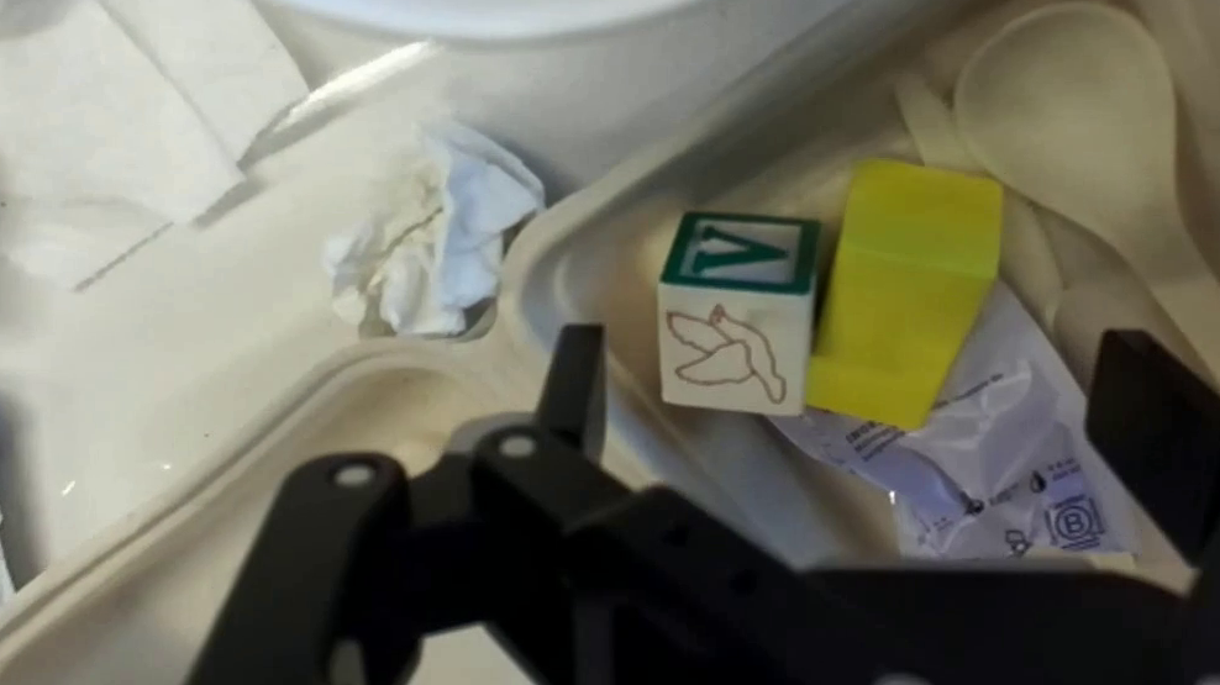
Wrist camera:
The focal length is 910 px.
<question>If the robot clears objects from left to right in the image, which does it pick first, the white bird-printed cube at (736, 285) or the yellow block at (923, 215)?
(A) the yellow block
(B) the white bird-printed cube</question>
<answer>B</answer>
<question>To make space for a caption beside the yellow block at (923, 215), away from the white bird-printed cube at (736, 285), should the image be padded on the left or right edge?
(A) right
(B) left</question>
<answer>A</answer>
